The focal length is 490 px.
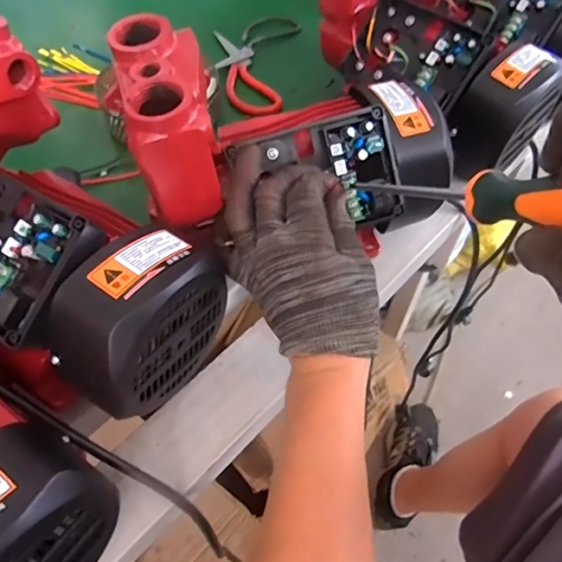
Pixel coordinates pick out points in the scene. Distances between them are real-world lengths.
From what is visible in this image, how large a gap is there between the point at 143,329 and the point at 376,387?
0.701m

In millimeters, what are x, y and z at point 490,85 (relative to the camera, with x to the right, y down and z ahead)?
(189, -176, 443)

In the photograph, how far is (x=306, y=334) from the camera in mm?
327

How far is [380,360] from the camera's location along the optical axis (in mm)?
933

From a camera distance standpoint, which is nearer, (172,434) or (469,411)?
(172,434)

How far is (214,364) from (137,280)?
0.138m

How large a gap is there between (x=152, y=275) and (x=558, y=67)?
42.2 centimetres

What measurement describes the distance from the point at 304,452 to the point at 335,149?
0.219 metres

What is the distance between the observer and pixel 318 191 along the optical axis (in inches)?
13.36

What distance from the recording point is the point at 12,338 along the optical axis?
0.930 feet

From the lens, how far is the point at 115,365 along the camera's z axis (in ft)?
0.934

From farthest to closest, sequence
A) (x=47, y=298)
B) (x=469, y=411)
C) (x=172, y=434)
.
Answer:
(x=469, y=411)
(x=172, y=434)
(x=47, y=298)

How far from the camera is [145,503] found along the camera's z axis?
13.65 inches

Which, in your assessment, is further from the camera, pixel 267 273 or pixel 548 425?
pixel 548 425

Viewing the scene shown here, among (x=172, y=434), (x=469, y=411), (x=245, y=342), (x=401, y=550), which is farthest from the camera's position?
(x=469, y=411)

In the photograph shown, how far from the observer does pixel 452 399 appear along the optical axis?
121.2 cm

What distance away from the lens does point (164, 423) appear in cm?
38.5

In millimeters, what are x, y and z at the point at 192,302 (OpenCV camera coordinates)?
(-58, 14, 320)

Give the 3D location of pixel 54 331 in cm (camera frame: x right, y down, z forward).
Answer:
(-13.6, 3.0, 29.6)

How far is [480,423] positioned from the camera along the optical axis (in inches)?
47.40

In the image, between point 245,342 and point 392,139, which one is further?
point 245,342

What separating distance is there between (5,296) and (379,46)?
418 millimetres

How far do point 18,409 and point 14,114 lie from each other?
0.207 metres
